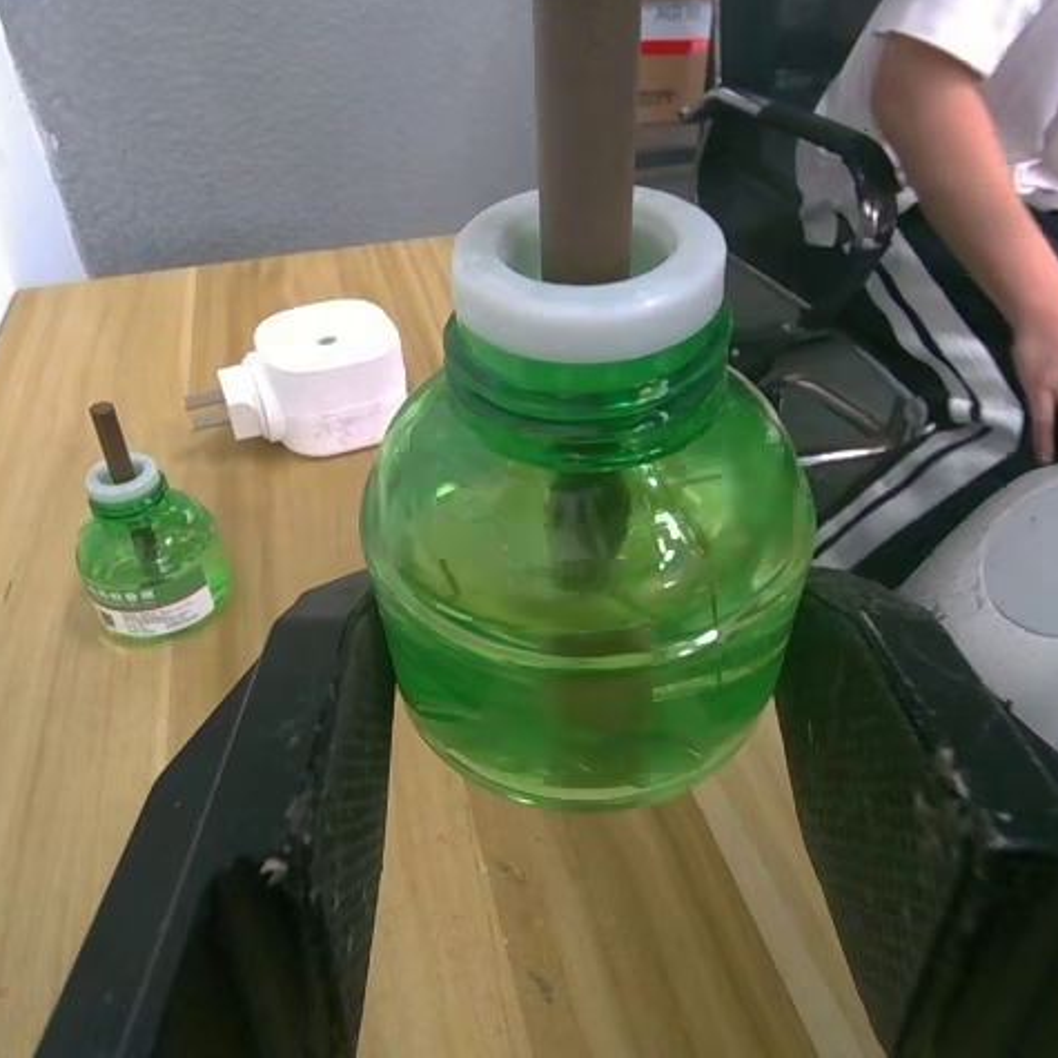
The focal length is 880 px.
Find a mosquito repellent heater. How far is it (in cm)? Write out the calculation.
Location: (310, 375)
Edges: (219, 377), (404, 377)
Size in the image = 404 - 219 = 185 px
True size ≈ 7.2 cm
Distance = focal length × true size / size in the image = 880 × 7.2 / 185 = 34.2 cm
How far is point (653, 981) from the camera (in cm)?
19.5
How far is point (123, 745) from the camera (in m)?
0.245
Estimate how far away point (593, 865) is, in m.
0.218
